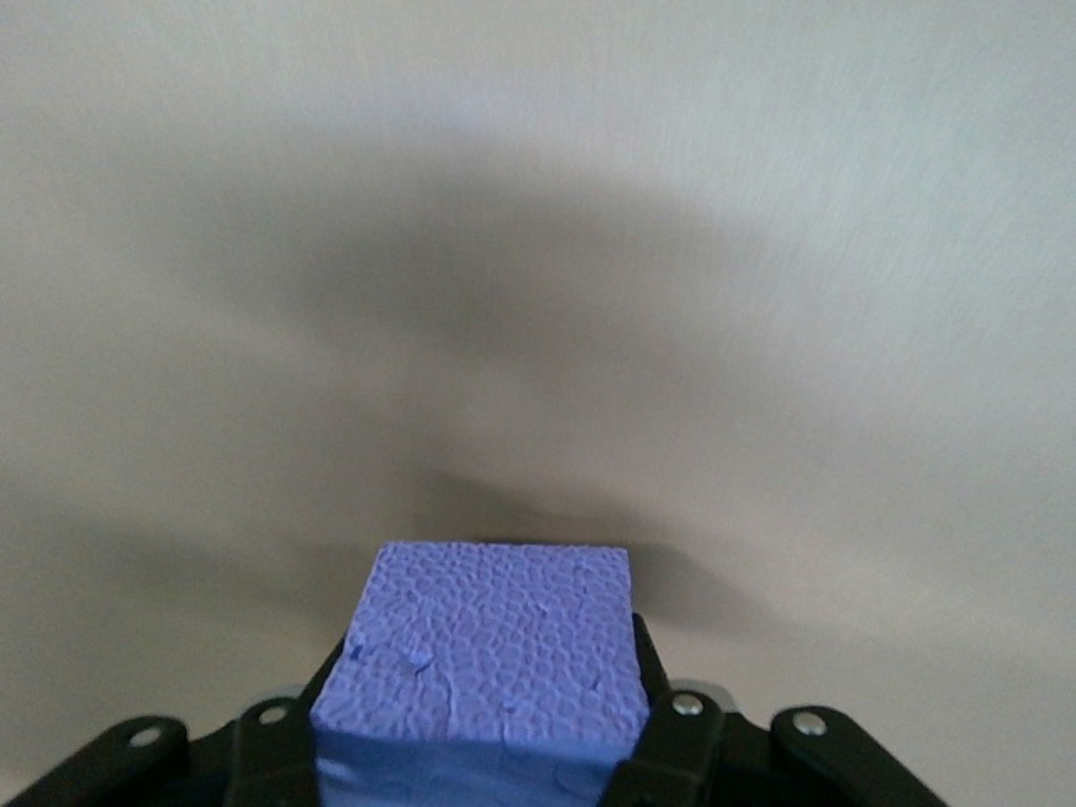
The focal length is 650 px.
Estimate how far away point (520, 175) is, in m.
0.152
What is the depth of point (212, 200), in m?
0.166
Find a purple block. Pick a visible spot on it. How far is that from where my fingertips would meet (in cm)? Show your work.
Where the fingertips would meet: at (499, 643), depth ≈ 16.4 cm
Purple block: at (483, 685), depth ≈ 11.4 cm
Ahead = object depth − fingertip depth = 11.4 − 16.4 = -5.0 cm
Right of the fingertips ≈ 0.1 cm
Down from the fingertips ≈ -1.1 cm
Total distance = √(ahead² + right² + down²) = √((-5.0)² + 0.1² + (-1.1)²) = 5.1 cm
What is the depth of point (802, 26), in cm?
13.4
